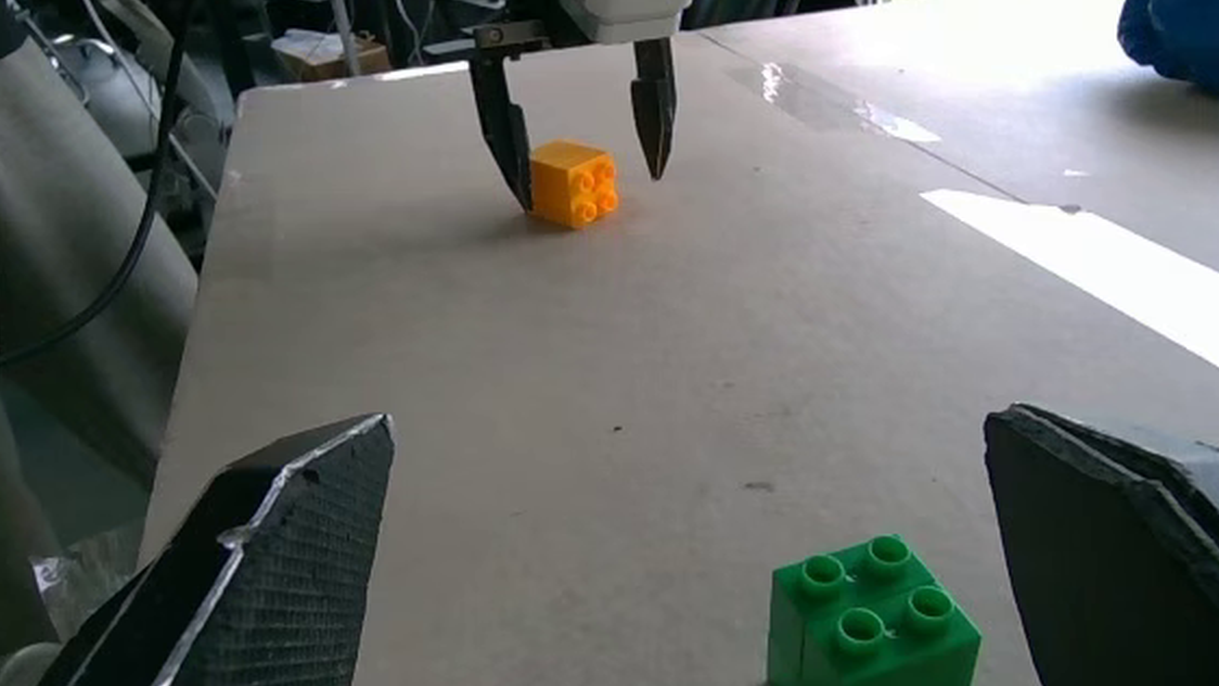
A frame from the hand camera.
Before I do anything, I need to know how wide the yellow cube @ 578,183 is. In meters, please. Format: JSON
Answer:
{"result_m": 0.042}
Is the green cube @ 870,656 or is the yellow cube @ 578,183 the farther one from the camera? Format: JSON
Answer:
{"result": "yellow cube"}
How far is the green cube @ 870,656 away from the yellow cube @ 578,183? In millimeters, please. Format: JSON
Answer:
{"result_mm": 289}
